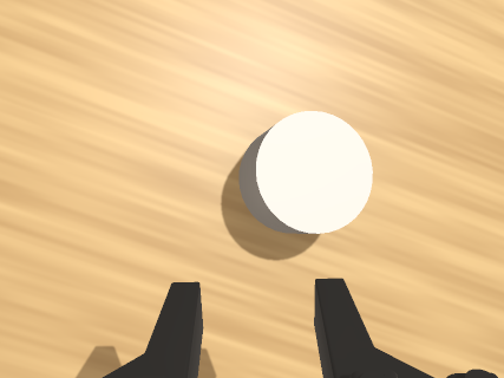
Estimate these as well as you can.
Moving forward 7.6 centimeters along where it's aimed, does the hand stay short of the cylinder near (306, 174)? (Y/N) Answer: N
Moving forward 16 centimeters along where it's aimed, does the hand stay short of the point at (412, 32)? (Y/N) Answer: N
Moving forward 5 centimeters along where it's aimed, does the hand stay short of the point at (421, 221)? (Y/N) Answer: Y
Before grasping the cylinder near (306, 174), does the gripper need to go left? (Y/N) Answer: N
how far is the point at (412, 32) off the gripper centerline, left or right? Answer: Right: 5.9 centimeters
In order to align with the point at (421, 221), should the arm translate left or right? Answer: Right
